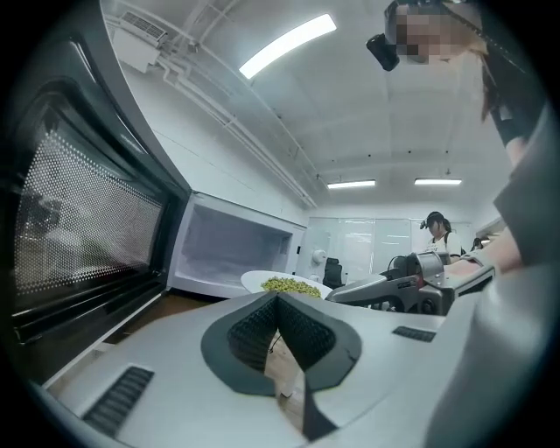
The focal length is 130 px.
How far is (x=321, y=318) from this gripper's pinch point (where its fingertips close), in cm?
5.1

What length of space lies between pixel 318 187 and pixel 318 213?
0.952m

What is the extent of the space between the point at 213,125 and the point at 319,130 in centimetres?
233.4

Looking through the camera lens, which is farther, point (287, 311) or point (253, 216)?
point (253, 216)

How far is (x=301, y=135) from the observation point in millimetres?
2940

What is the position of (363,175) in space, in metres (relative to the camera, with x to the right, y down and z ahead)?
(2.538, -1.512, 3.520)

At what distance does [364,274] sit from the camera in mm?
3201

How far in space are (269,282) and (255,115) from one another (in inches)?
124.64

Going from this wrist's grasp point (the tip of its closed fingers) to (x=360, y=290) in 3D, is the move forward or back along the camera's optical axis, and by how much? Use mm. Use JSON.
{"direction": "forward", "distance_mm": 22}

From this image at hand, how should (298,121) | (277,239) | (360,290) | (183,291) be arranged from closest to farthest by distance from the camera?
(360,290) < (183,291) < (277,239) < (298,121)

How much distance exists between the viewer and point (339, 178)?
392.7 centimetres

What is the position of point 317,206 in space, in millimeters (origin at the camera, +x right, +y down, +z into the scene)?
(1326, -646, 4656)

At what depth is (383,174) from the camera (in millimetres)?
3227

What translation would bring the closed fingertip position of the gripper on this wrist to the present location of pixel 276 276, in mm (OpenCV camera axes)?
(-16, 39, 113)

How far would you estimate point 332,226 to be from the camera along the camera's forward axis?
13.544ft

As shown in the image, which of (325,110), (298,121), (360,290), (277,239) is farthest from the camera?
(298,121)

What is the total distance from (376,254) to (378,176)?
2333 millimetres

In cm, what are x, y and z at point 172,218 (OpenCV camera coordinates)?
(-21.6, -1.3, 22.2)

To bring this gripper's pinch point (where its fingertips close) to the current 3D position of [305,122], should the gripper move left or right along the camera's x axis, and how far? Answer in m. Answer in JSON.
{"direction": "right", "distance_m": 0.574}

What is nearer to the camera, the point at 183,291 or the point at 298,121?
the point at 183,291

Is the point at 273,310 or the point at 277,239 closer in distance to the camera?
the point at 273,310

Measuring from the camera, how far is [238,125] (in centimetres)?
191.8

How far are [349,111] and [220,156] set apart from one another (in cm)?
275.5

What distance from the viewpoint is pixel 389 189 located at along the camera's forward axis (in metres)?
3.420

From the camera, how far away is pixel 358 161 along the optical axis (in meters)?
3.213

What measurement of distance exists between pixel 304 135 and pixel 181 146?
2.724 metres

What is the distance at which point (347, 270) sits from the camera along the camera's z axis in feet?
11.364
